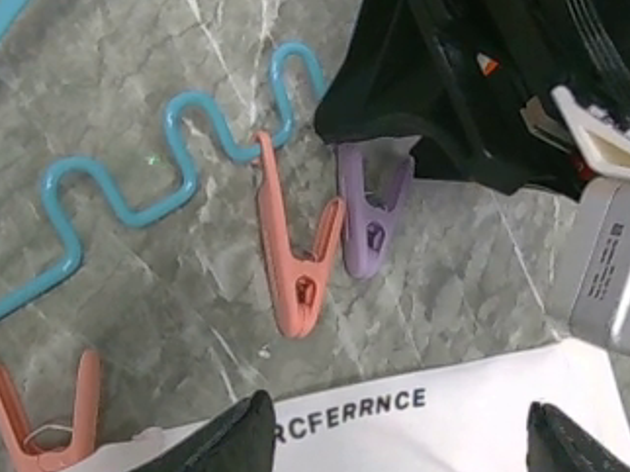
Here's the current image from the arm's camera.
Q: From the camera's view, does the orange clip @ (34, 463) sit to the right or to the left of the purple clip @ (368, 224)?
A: left
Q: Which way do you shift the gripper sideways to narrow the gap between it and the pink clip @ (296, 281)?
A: left
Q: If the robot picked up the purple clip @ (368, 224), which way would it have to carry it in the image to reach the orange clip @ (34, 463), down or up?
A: down
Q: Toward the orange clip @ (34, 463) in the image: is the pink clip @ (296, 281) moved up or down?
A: down
